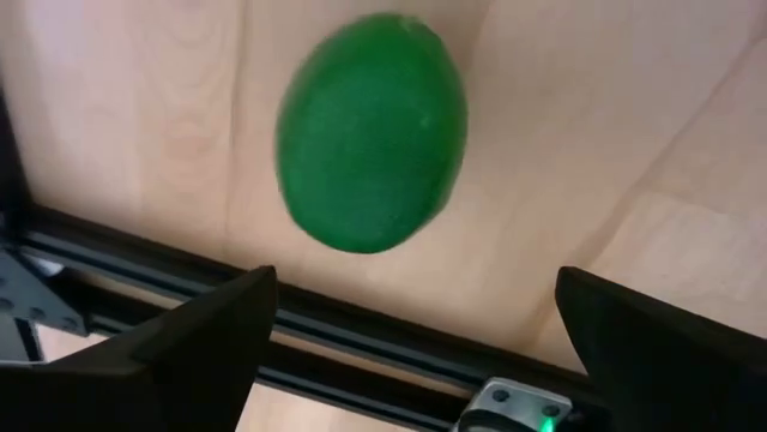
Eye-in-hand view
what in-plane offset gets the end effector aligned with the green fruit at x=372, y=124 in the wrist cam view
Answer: left 14 millimetres / up 43 millimetres
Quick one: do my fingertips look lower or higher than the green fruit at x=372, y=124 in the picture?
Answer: lower
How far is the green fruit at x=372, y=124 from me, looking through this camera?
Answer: 112 millimetres
